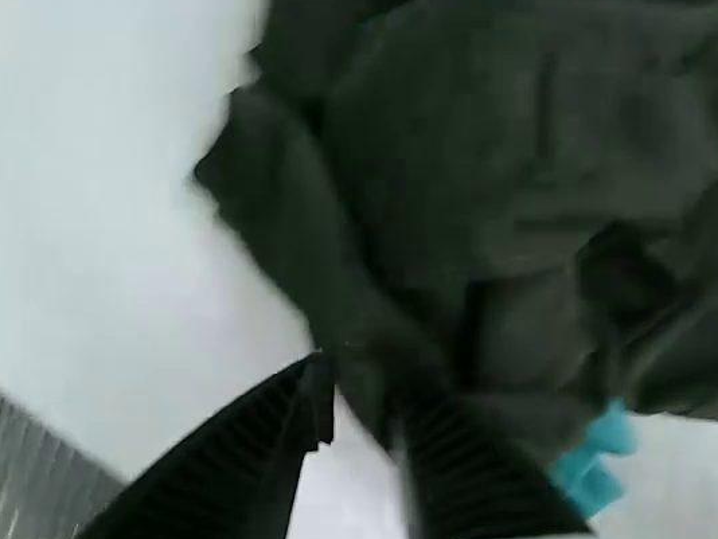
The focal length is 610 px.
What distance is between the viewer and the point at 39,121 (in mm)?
292

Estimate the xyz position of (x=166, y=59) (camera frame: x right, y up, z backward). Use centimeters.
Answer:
(-8.2, 8.9, -26.2)

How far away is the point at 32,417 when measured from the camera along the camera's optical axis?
30.3 cm

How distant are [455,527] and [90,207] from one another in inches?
9.84

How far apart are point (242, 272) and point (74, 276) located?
3.61 inches

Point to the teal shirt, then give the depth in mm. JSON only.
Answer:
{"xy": [599, 457], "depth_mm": 199}

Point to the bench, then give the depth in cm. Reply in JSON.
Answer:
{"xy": [66, 233], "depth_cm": 28.9}

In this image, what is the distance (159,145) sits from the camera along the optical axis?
0.872 feet

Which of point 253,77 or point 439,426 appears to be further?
point 253,77

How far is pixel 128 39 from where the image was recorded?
26.8cm

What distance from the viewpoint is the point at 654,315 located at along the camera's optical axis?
0.165 m

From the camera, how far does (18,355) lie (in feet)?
1.002

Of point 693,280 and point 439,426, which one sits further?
point 693,280

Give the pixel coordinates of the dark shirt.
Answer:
[496,167]

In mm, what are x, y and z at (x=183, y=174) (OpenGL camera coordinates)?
(-76, 41, -264)

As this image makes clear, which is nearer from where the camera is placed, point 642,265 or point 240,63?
point 642,265

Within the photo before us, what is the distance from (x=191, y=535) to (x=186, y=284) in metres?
0.192

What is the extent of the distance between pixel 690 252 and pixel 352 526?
0.539 ft

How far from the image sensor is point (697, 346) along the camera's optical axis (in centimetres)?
17.2

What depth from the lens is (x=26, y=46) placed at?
11.56 inches
